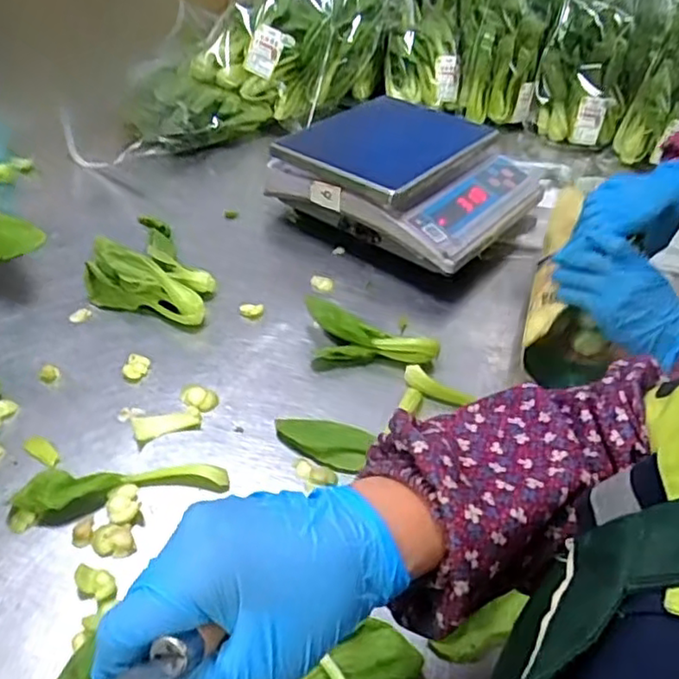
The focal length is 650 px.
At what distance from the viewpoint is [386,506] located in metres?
0.310

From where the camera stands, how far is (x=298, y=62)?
1057 mm

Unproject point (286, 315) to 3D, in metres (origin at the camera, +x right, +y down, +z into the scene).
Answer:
(-0.064, -0.029, 0.784)

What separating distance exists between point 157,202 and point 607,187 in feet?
1.957

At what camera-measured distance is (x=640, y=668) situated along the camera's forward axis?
0.195 meters

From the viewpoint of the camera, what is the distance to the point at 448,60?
115.8 centimetres

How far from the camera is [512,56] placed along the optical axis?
1.144m

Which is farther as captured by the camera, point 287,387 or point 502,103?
point 502,103

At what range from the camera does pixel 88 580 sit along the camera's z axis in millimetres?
499

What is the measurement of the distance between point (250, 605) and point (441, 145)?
31.10 inches

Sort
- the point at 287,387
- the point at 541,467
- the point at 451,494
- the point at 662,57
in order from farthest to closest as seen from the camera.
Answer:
the point at 662,57
the point at 287,387
the point at 541,467
the point at 451,494

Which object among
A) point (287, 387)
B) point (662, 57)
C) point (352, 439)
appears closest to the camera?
point (352, 439)

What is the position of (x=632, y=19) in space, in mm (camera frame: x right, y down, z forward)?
(508, -554, 1122)

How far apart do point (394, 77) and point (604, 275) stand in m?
0.704

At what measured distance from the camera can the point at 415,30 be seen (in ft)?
3.771

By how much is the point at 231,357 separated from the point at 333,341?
116 mm

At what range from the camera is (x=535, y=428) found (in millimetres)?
345

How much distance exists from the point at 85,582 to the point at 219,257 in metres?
0.470

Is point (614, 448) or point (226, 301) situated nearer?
point (614, 448)

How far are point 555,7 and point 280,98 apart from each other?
0.522 meters

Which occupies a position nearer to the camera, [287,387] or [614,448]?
[614,448]

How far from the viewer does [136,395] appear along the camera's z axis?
0.662 meters

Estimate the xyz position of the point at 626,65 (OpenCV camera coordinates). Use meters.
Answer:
(0.510, -0.487, 1.151)
